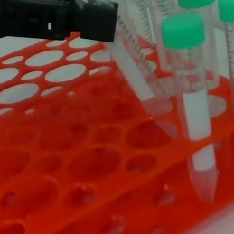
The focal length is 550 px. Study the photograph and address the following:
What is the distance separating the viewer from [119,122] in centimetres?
32.1

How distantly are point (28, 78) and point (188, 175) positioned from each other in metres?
0.143

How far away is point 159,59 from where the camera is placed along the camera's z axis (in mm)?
366

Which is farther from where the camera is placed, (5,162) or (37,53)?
(37,53)

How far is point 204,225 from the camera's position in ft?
1.009

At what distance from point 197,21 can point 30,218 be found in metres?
0.119

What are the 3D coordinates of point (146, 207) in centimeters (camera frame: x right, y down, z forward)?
(1.7, 5.2, 31.8)

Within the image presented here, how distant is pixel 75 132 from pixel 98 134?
25mm

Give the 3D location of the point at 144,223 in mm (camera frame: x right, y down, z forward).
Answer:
(15, 59, 308)

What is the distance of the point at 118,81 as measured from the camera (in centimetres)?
37.9

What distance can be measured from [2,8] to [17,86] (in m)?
0.206

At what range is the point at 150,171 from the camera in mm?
272

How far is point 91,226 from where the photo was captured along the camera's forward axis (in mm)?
311

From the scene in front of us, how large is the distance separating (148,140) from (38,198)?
6.8 cm

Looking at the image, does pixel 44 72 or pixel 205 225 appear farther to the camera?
pixel 44 72

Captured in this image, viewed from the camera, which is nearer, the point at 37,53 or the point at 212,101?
the point at 212,101

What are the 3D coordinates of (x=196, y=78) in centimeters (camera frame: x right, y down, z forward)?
(3.9, -1.9, 26.7)

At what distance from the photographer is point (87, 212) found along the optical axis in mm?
257

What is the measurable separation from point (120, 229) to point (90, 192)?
48 millimetres

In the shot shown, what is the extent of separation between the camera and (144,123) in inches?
12.55

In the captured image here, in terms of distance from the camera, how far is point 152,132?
313 mm
